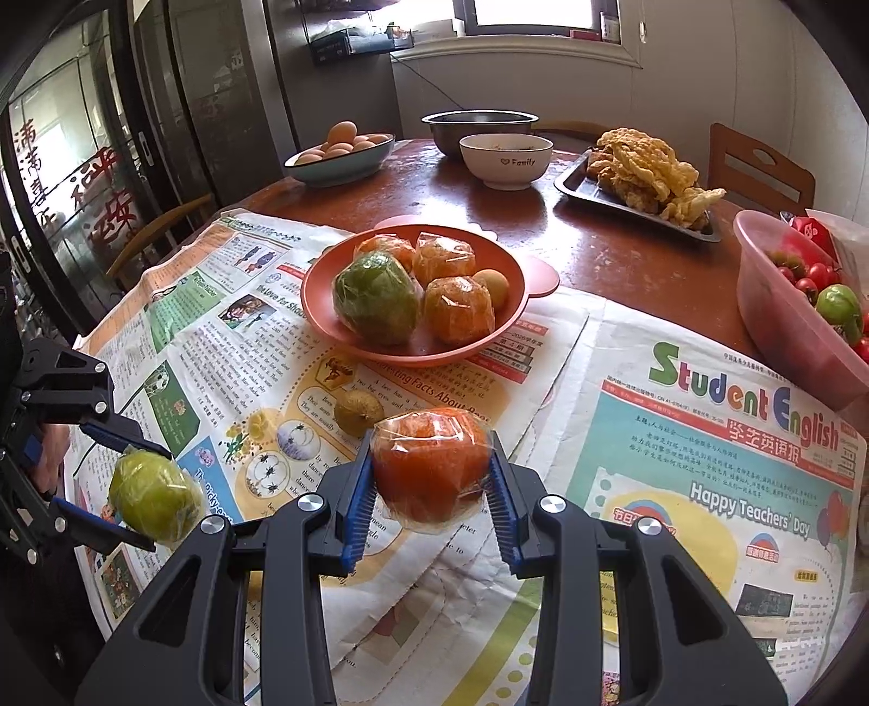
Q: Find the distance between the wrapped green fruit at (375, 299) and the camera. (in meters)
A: approx. 0.163 m
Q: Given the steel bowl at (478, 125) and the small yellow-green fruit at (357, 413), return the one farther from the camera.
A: the steel bowl
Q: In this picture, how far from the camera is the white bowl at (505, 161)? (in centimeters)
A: approx. 31.0 cm
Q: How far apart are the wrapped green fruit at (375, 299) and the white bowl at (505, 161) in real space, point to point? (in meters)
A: approx. 0.260 m
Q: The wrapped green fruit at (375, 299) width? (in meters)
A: approx. 0.050 m
